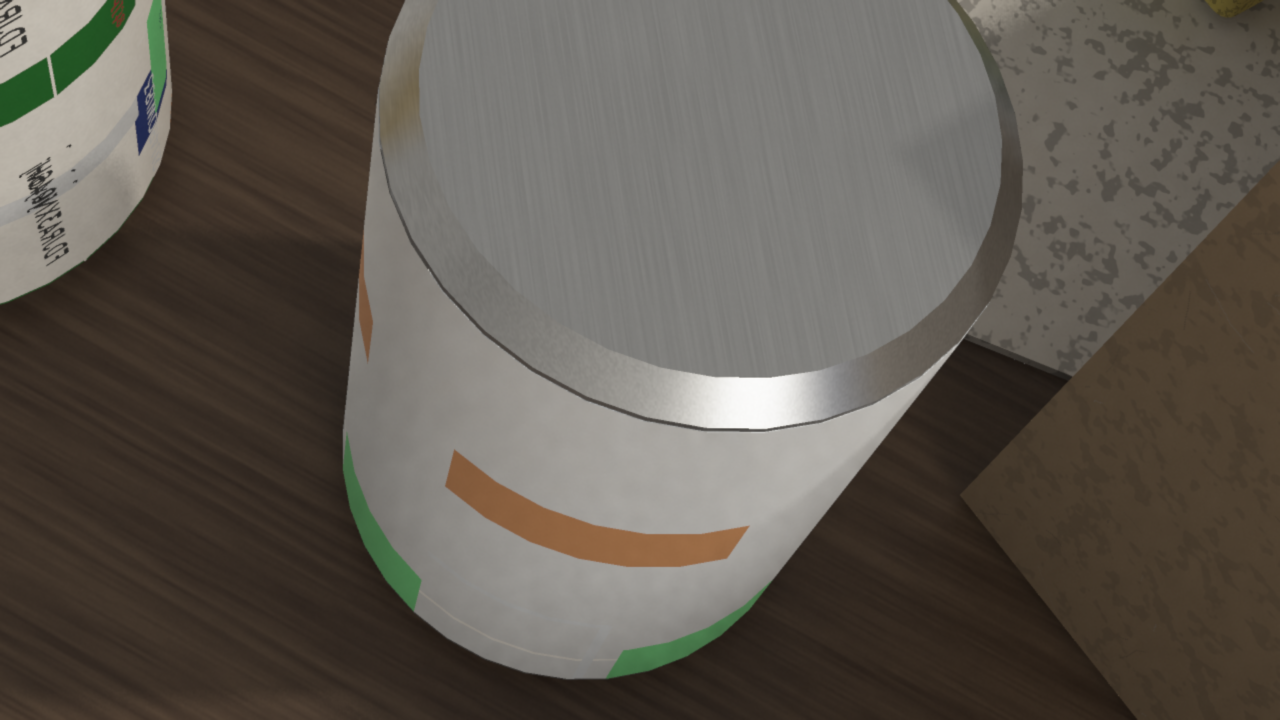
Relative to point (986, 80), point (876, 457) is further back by 101mm.
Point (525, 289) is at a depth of 197mm.
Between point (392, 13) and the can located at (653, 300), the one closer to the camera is the can located at (653, 300).
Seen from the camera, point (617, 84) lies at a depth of 209mm.
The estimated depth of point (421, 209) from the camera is 201mm.
